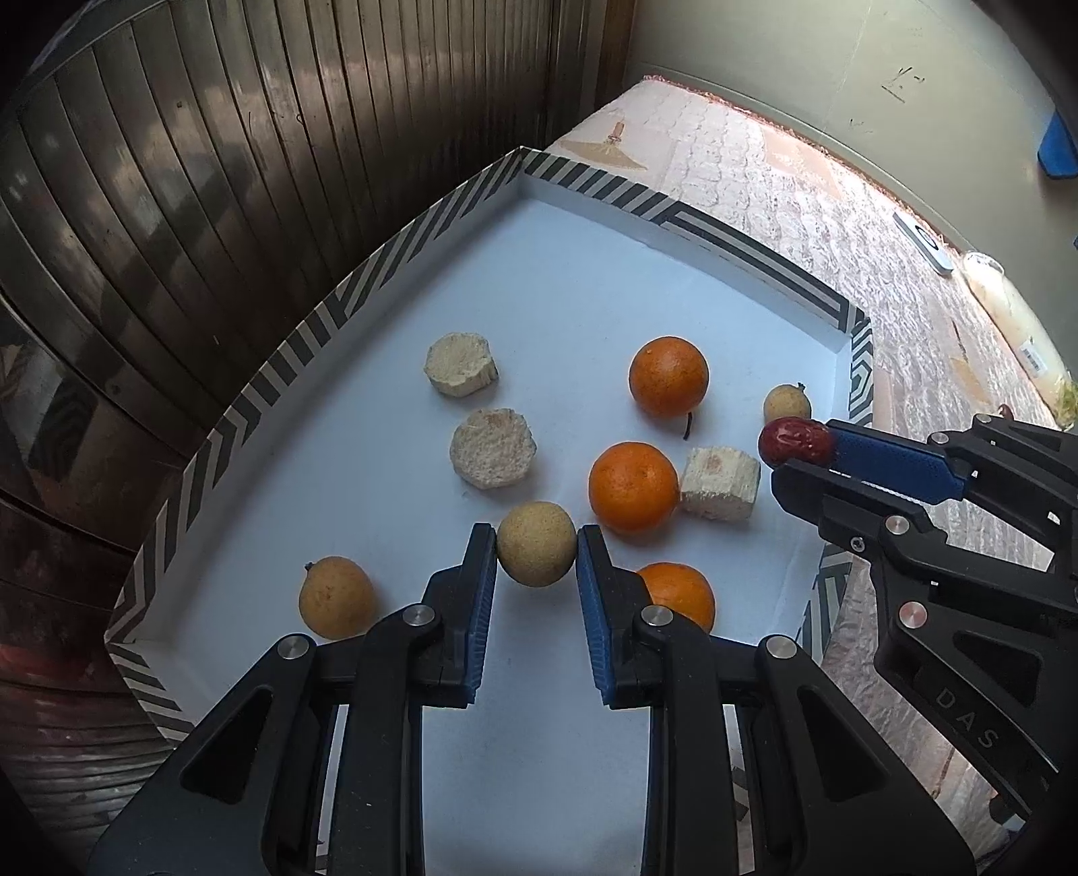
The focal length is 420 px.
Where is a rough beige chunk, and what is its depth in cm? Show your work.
Position in the image: (492, 451)
Endpoints: (449, 455), (534, 440)
Size in the image = √((534 - 449)² + (455 - 440)²) = 86 px
Real size ≈ 2.9 cm
Distance = focal length · real size / size in the image = 420 · 2.9 / 86 = 14.2 cm
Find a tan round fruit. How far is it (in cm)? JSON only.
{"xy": [537, 534], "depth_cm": 11.2}
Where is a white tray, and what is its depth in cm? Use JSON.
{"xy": [559, 259], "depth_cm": 20.8}
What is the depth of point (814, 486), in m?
0.102
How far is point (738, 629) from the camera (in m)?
0.135
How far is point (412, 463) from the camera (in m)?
0.158
